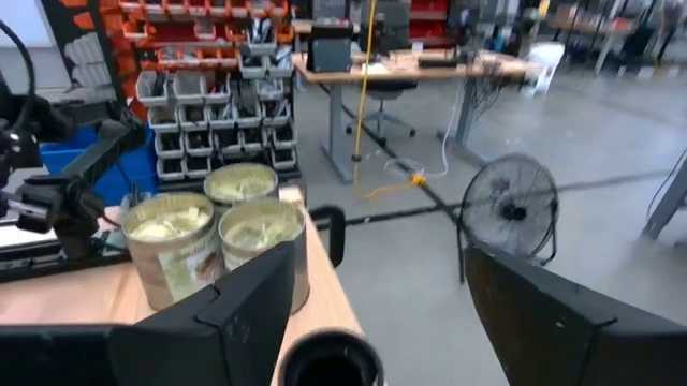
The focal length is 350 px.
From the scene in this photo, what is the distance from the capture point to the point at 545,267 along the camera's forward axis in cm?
187.1

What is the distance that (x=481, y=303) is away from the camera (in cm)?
9.4

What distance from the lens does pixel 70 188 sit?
483 millimetres

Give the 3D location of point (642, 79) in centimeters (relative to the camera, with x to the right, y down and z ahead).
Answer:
(467.9, -181.8, 540.4)

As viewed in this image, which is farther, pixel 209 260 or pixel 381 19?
pixel 381 19

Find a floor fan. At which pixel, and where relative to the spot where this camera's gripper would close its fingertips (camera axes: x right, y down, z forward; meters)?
[515,214], offset (0.830, 0.082, 1.598)

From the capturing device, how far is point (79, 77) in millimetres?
2297

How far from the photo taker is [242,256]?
28.0cm

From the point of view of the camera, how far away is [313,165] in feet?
9.17

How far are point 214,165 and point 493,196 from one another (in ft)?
5.70

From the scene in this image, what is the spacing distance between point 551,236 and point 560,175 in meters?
1.07

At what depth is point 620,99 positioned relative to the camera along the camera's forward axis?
4703mm

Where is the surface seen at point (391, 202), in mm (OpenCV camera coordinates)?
(307, 51, 2369)

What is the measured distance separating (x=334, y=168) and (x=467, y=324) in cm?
157.0

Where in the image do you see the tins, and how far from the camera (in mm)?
(253,238), 290 mm

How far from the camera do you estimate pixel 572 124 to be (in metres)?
3.81

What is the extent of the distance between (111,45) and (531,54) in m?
4.81

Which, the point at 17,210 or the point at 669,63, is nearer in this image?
the point at 17,210

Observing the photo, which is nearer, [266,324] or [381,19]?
[266,324]
